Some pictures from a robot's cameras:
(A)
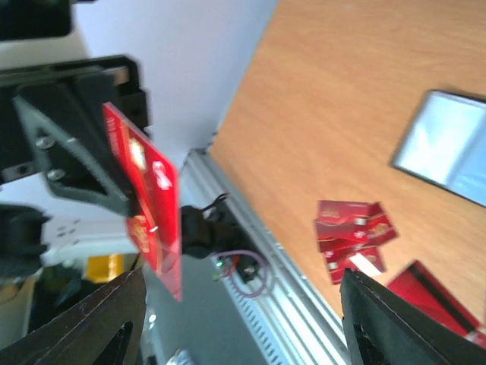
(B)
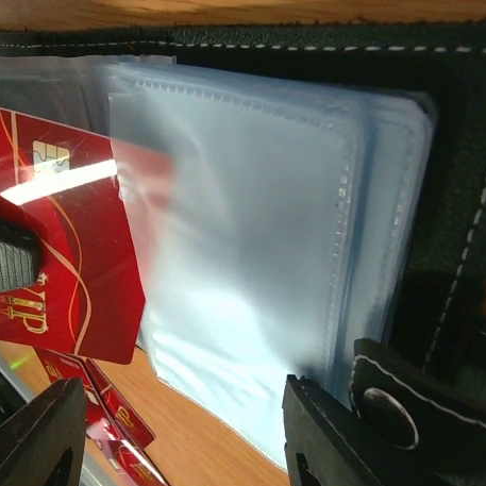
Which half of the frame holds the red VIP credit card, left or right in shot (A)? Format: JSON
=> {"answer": "right"}
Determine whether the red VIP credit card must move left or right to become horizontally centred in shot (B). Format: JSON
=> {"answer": "right"}
